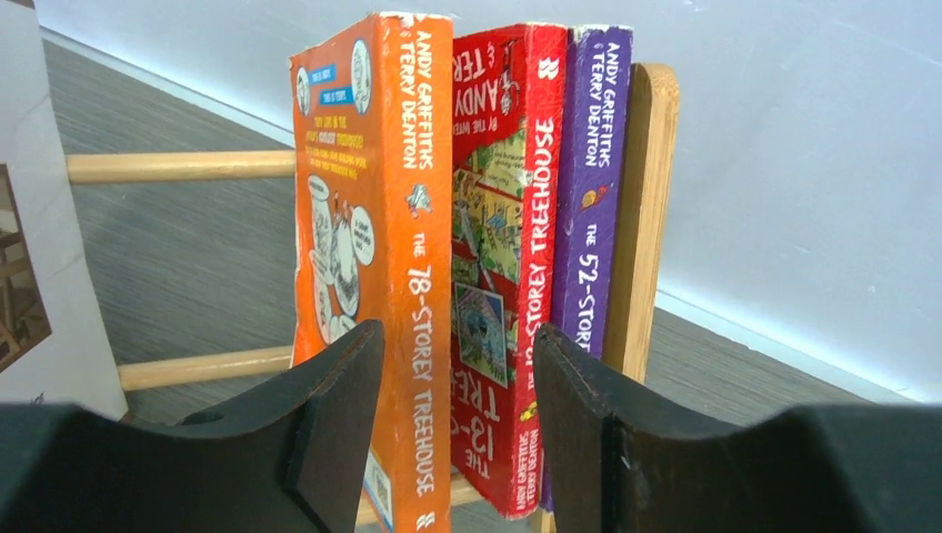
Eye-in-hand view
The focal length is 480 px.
Q1. Where is the orange book at (x=379, y=222) left-right relative to the gripper fingers, and how far? Report lengths in centimeters.
A1. Left by 2.4 cm.

Q2. In gripper-forward terms, how far away is the orange book at (x=379, y=222) from the tips? Report lengths in centimeters.
A2. 2.9 cm.

